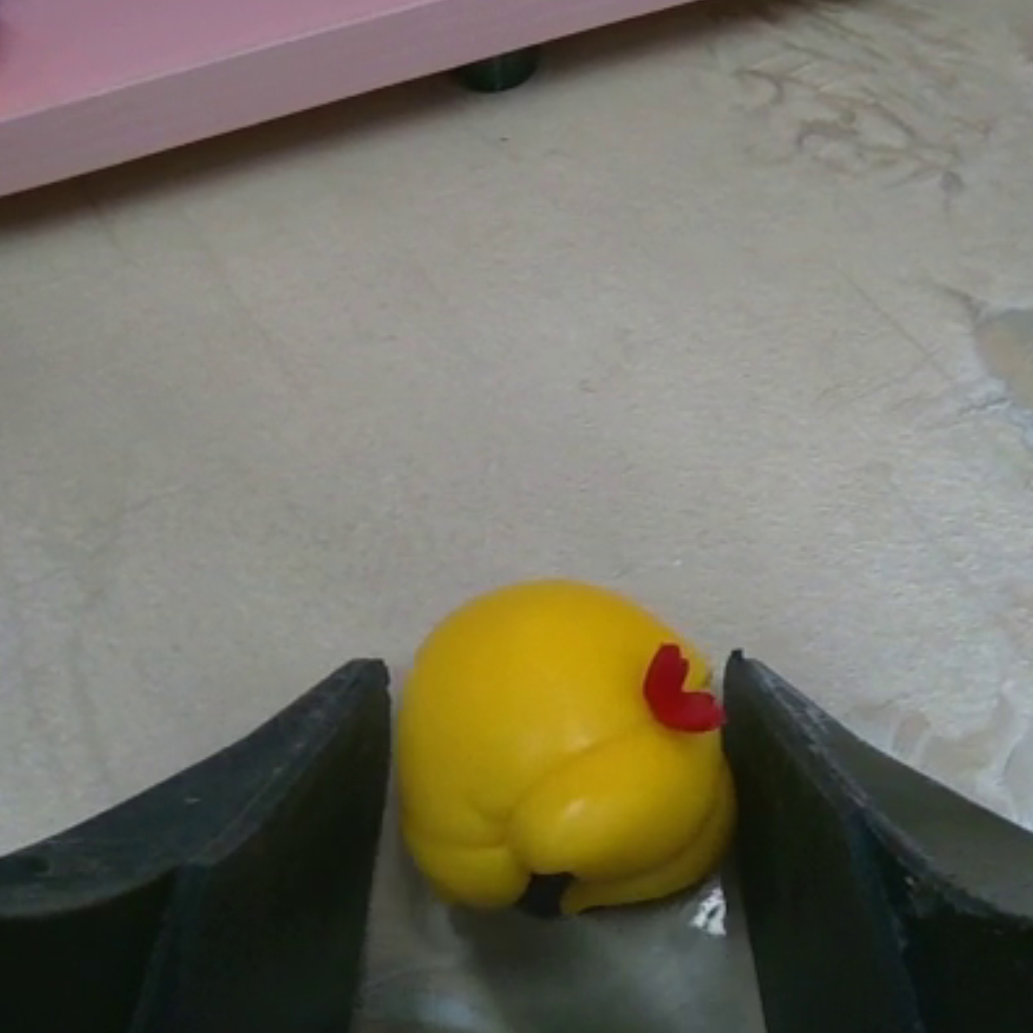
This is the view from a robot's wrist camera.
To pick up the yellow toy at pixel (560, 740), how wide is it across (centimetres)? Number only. 3.3
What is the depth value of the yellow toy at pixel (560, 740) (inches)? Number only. 3.7
